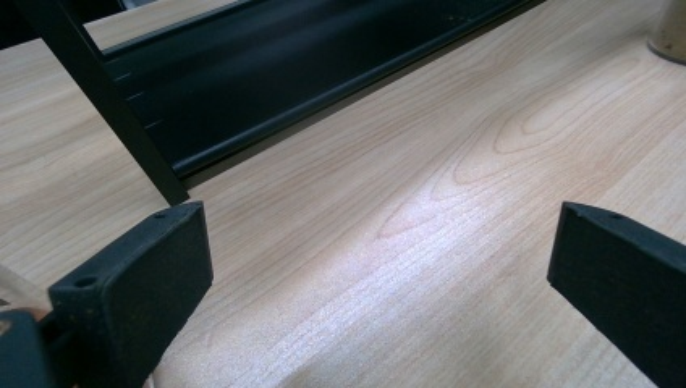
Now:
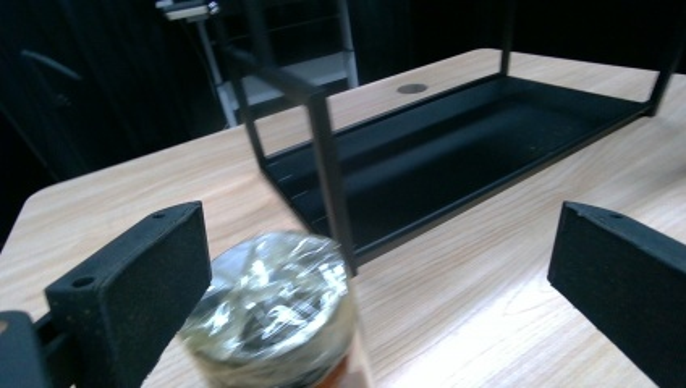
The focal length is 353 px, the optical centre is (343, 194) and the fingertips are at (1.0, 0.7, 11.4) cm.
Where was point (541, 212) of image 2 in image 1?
[451, 96]
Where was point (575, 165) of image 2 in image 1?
[502, 37]
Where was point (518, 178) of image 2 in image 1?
[430, 57]
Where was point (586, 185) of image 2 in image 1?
[512, 59]
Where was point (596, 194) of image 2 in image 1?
[523, 70]
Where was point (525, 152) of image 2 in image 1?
[440, 23]
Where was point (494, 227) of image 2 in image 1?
[388, 119]
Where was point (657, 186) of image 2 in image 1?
[598, 55]
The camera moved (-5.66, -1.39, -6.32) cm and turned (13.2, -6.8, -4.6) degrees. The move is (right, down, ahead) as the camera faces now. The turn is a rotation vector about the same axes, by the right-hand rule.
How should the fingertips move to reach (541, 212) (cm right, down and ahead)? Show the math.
Match in image 1: (451, 96)
Lens distortion: small
Without the rotation = (451, 96) rotated by (-13.2, 6.8, 4.6) degrees = (499, 188)
Shift in x = 499 - 541 = -42 px
Pixels from centre = 499 - 343 = 156 px
Depth = (focal length * move right - pixels from centre * move ahead) / shift = (353 * (-5.66) - 156 * (-6.32)) / (-42) = (-1997.98 - (-985.92)) / (-42) = -1012.06 / (-42) = 24.1 cm
Right of the camera = (x - centre x) * depth / focal length = (541 - 343) * 24.1 / 353 = 13.5 cm
Down from the camera = (y - centre y) * depth / focal length = (212 - 194) * 24.1 / 353 = 1.2 cm
Offset = (right, down, depth) - fingertips = (13.5, 1.2, 24.1) - (1.0, 0.7, 11.4) = (12.5, 0.5, 12.7) cm
Between the fingers? no
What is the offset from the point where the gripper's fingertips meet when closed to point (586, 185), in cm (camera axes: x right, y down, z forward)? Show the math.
Match in image 1: (512, 59)
Lens distortion: small
Without the rotation = (512, 59) rotated by (-13.2, 6.8, 4.6) degrees = (563, 156)
Shift in y = 156 - 185 = -29 px
Pixels from centre = 156 - 194 = -38 px
Depth = (focal length * move down - pixels from centre * move ahead) / shift = (353 * (-1.39) - (-38) * (-6.32)) / (-29) = (-490.67 - 240.16) / (-29) = -730.83 / (-29) = 25.2 cm
Right of the camera ≈ 17.6 cm
Down from the camera ≈ -0.7 cm
Offset = (right, down, depth) - fingertips = (17.6, -0.7, 25.2) - (1.0, 0.7, 11.4) = (16.6, -1.4, 13.8) cm
Between the fingers? no
